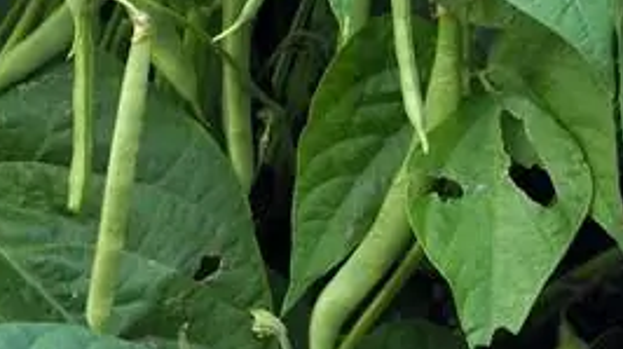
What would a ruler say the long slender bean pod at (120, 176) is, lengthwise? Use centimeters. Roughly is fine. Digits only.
11

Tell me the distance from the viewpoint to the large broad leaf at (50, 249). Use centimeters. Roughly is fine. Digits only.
103

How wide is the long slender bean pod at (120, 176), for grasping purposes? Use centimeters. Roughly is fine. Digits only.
1

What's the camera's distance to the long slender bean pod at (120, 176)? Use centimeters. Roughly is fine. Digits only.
97

